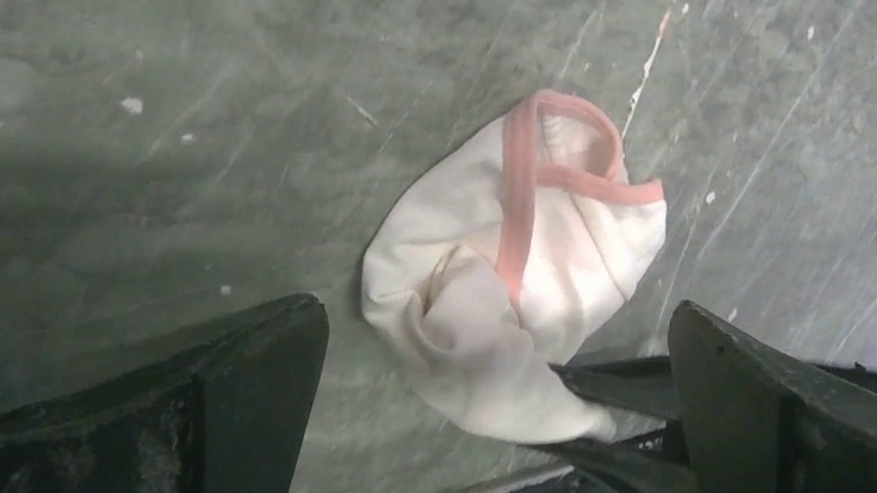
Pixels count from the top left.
lateral delta fingertips to the cloth near [517, 242]
(Unit: cm) Tell me briefly.
Roughly 0.6 cm right for the cloth near [517, 242].

Along the tool's pointing axis, how far past the tip is the cloth near [517, 242]? (Unit: cm) Tell me briefly.
3.1 cm from the fingertips.

